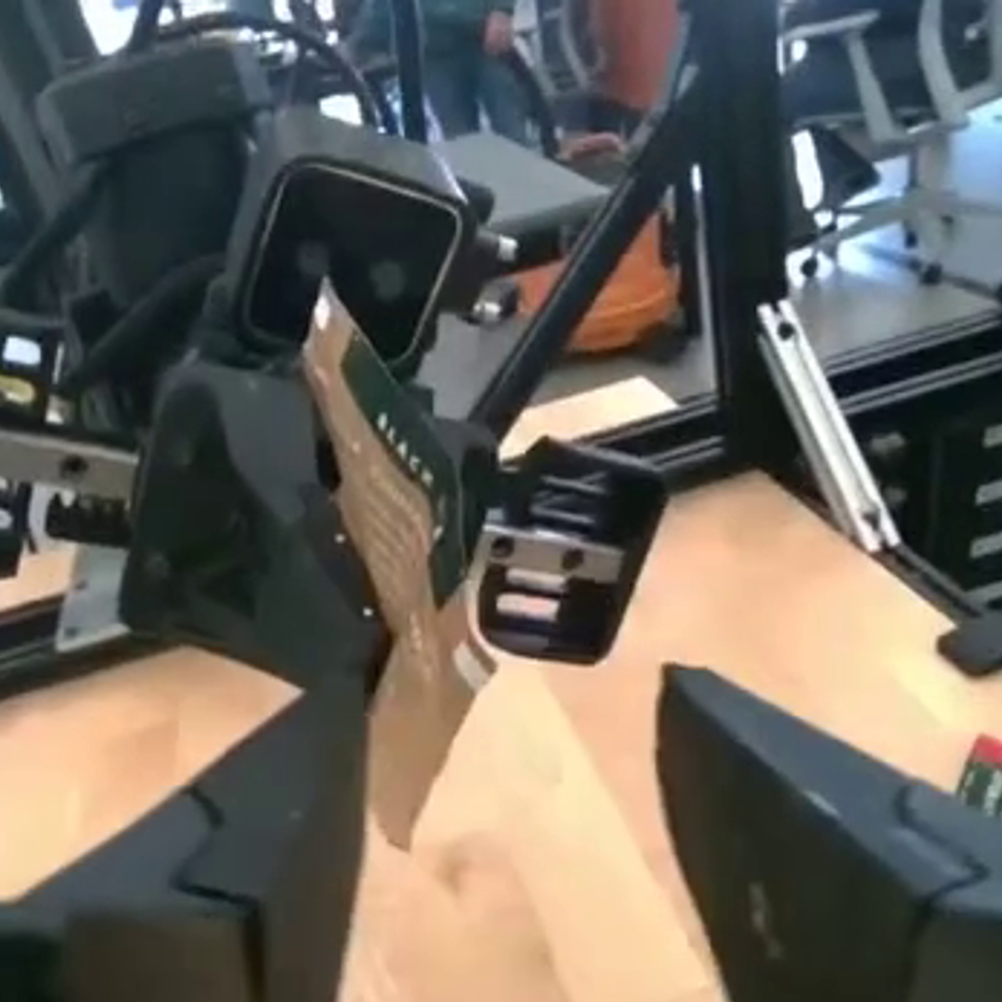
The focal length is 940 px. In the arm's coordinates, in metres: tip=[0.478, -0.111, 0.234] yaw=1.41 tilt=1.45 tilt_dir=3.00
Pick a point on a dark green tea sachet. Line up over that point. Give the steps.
Dark green tea sachet: at (397, 521)
Where the gripper would land: below the image
Offset right in the image ≈ -0.011 m
Offset up in the image ≈ 0.031 m
Image right, in the arm's axes = (cos(yaw), sin(yaw)) = (cos(1.41), sin(1.41)) = (0.160, 0.987)
Image up, in the arm's axes = (-sin(yaw), cos(yaw)) = (-0.987, 0.160)
Move = offset right * image right + offset up * image up = -0.011 * (0.160, 0.987) + 0.031 * (-0.987, 0.160) = (-0.032, -0.006) m
New position = tip + move = (0.478, -0.111) + (-0.032, -0.006) = (0.446, -0.117) m
Length of the move = sqrt((-0.032)^2 + (-0.006)^2) = 0.033 m
Lined up to begin with (within 0.02 m)? 0.033 >= 0.02, so no
